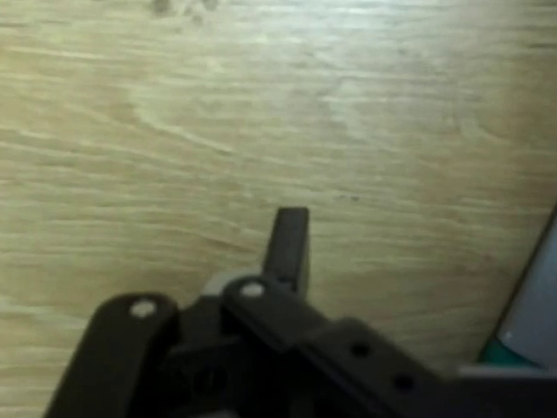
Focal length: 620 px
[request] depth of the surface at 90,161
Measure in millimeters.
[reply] Roughly 156 millimeters
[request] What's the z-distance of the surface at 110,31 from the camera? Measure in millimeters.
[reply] Roughly 150 millimeters
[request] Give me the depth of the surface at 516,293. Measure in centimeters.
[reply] Roughly 15.7 centimeters
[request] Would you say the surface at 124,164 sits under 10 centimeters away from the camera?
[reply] No
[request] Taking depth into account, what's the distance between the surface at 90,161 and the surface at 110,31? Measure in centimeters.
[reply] Roughly 3.1 centimeters
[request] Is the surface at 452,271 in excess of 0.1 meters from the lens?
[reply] Yes
